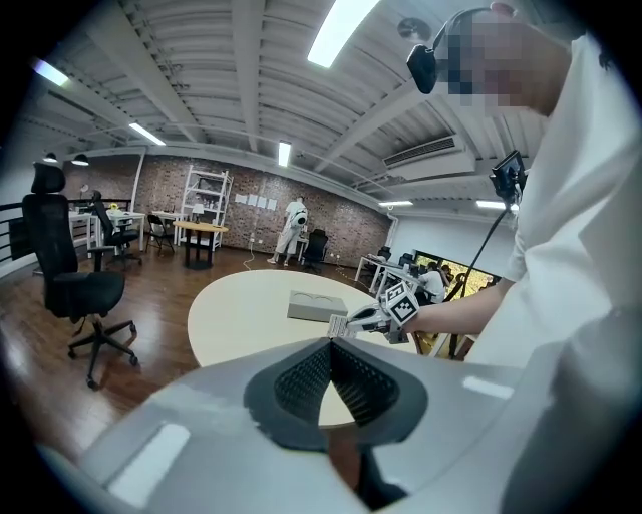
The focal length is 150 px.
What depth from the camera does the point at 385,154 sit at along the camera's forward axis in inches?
96.97

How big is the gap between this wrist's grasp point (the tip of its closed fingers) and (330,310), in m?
0.480

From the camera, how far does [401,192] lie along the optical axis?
12.548 ft

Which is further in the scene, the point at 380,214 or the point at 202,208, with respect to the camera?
the point at 380,214

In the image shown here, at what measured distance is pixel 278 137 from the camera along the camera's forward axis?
105.56 inches

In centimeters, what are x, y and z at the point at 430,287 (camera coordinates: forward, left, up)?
(223.2, -180.1, -46.4)

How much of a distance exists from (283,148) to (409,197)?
3.691 metres

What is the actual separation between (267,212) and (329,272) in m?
2.397

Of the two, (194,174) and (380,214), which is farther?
(380,214)

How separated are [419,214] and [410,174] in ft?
6.383

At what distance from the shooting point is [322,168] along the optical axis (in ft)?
11.173

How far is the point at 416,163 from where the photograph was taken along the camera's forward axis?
6.327 ft

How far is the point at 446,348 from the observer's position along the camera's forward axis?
164.9cm

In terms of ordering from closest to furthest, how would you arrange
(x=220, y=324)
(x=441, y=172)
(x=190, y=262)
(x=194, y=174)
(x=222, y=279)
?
(x=220, y=324) → (x=222, y=279) → (x=441, y=172) → (x=190, y=262) → (x=194, y=174)

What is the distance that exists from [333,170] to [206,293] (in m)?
4.073

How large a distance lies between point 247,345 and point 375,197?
5.187 m

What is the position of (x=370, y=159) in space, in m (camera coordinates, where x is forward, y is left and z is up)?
(2.800, -0.988, 2.154)

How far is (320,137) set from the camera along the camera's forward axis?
96.58 inches

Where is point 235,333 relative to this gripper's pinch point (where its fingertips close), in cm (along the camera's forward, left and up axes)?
(28.4, 27.7, -17.0)

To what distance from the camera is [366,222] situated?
4951 millimetres

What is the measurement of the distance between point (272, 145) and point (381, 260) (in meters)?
3.834

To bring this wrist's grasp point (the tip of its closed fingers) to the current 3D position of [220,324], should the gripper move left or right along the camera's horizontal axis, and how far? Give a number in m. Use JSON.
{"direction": "left", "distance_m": 0.338}

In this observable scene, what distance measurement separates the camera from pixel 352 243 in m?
4.986

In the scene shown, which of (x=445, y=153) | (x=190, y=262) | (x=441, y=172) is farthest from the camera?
(x=190, y=262)

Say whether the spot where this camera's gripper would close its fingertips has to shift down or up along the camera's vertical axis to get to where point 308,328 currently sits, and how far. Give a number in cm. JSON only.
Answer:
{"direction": "down", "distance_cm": 19.9}

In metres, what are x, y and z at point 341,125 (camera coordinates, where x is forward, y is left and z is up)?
(2.019, -0.288, 2.230)

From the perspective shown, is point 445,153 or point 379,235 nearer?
point 445,153
